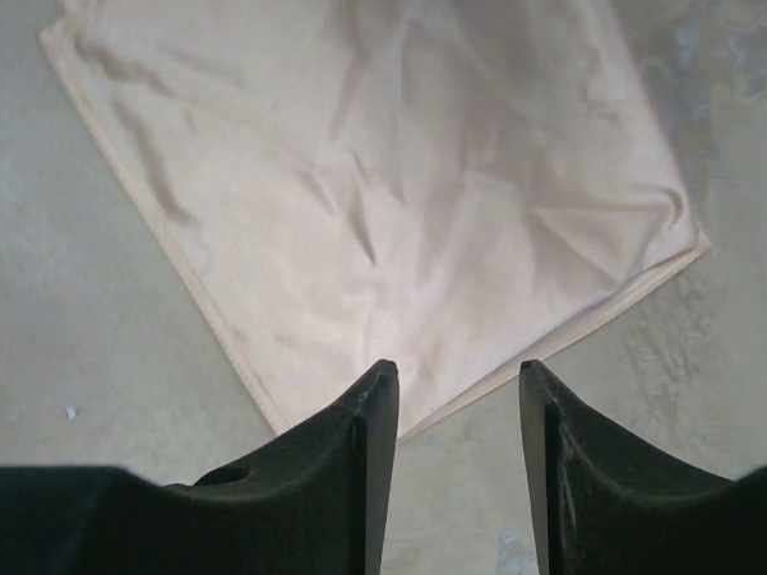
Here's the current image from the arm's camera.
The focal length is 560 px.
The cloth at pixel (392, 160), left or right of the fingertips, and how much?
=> Approximately 34 mm left.
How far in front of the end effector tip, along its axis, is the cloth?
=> Roughly 149 mm ahead of the tips.
